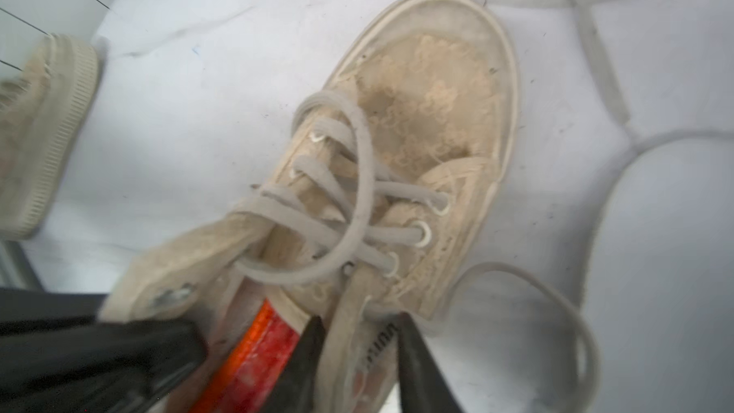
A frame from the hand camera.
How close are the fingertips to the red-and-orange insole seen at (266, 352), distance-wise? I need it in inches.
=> The red-and-orange insole seen at (266, 352) is 1.4 inches away.
